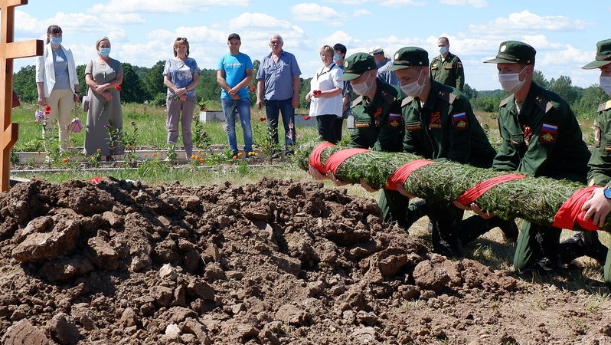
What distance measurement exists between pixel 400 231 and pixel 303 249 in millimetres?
1034

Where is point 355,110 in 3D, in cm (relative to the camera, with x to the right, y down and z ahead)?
(45, -55, 731)

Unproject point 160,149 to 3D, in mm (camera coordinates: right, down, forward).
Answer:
(-2302, -368, 13025)

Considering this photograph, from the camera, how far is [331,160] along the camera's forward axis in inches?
262

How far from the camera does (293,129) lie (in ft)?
39.8

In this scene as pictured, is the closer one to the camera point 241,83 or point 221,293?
point 221,293

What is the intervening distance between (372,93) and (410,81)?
2.16ft

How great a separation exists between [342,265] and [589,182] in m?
1.83

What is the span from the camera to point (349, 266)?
5236 mm

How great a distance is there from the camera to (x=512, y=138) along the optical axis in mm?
6037

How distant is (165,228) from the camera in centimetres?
502

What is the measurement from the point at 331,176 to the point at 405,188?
99 cm

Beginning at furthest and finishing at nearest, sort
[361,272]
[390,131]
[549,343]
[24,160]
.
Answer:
[24,160]
[390,131]
[361,272]
[549,343]

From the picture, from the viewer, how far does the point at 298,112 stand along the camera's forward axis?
26983mm

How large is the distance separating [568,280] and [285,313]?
2280 millimetres

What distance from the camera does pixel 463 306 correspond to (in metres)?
4.80

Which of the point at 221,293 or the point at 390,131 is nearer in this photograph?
the point at 221,293

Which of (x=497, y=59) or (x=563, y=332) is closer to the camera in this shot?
(x=563, y=332)

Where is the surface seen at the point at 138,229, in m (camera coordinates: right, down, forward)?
(-1.00, 0.34, 4.89)

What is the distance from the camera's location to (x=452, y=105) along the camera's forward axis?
20.6ft

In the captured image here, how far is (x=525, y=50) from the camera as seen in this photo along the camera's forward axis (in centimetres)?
584

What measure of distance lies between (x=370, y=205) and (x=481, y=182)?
1.00 metres

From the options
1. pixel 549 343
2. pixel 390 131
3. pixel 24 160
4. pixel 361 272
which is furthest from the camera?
pixel 24 160
